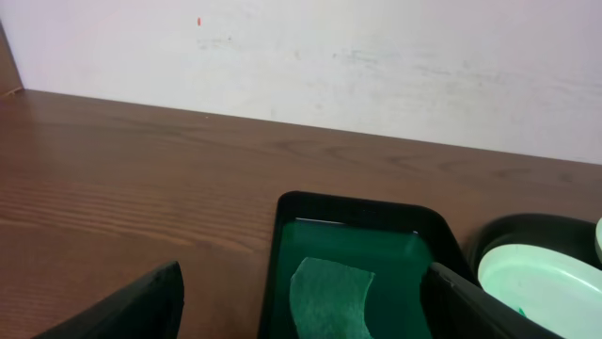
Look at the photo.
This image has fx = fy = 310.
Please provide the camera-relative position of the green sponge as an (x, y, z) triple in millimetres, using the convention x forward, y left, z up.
(259, -23, -96)
